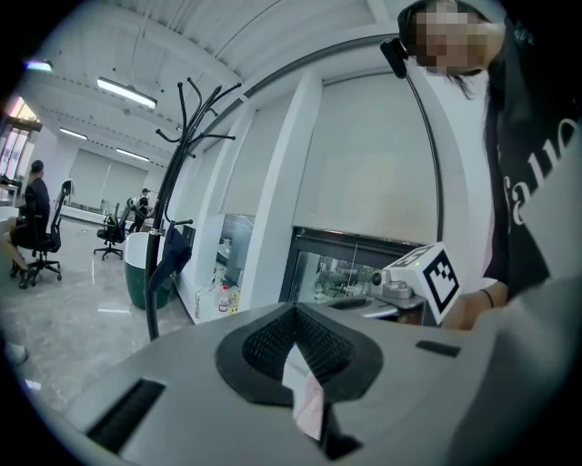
- the spot at (407, 167) camera range: 52 centimetres
- the spot at (414, 221) camera range: 49 centimetres
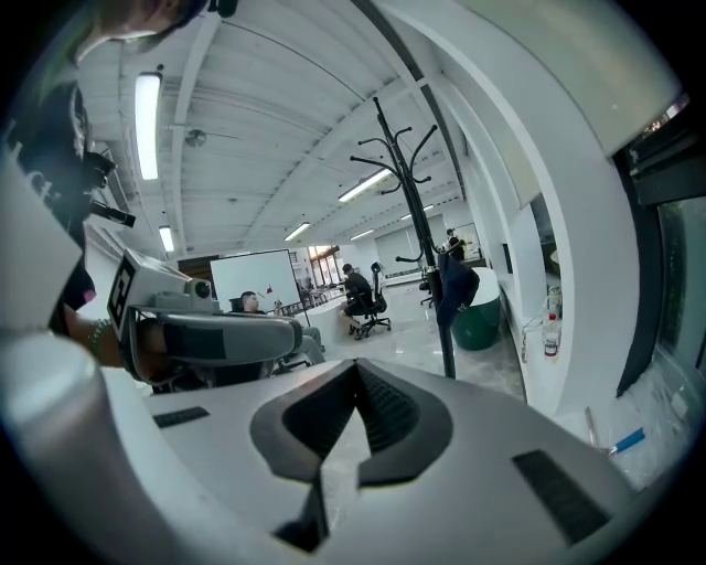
- the spot at (492, 236) camera range: 221 centimetres
- the spot at (473, 142) camera range: 90 centimetres
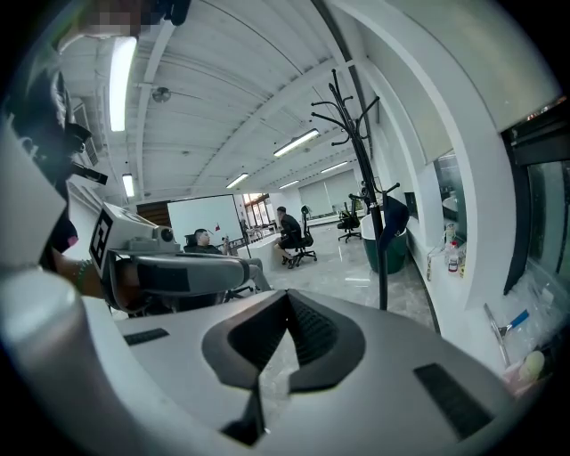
- the spot at (334, 108) camera range: 212 centimetres
- the spot at (369, 227) camera range: 191 centimetres
